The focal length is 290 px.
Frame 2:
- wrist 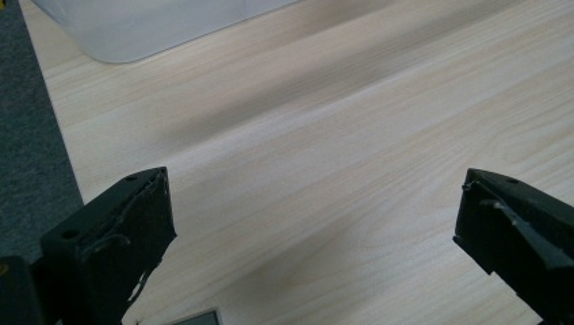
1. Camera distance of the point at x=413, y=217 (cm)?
15.2
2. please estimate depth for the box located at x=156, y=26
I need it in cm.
17.0
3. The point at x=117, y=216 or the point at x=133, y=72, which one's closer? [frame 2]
point at x=117, y=216
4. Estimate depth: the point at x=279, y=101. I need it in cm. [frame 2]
16.4
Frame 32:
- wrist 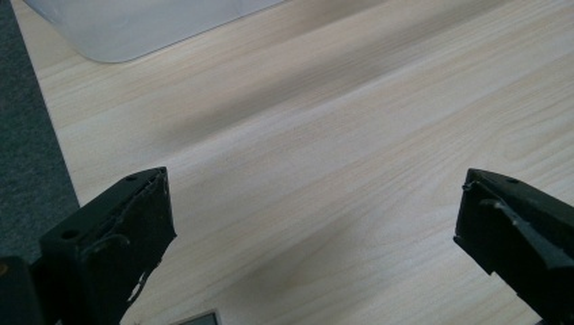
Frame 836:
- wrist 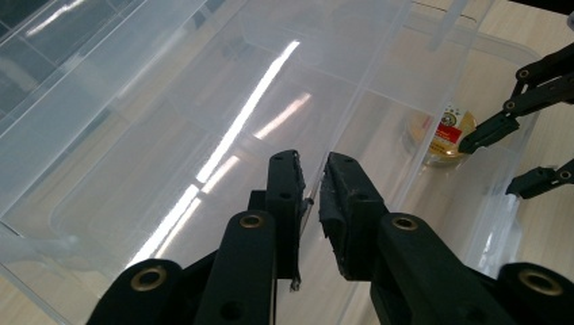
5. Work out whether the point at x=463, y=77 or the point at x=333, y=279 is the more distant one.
point at x=463, y=77
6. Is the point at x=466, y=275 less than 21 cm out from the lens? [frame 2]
yes
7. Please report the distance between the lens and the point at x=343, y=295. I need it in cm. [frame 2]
14.0
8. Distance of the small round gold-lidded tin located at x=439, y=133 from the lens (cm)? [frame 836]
29.6
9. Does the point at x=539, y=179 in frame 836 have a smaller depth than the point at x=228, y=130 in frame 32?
no
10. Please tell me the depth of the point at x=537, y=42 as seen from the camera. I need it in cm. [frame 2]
18.7
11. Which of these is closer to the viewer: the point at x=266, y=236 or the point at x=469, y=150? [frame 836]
point at x=266, y=236
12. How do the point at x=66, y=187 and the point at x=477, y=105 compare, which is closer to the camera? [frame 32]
point at x=477, y=105
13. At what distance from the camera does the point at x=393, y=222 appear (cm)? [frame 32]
14.9
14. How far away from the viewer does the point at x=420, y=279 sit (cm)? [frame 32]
14.2
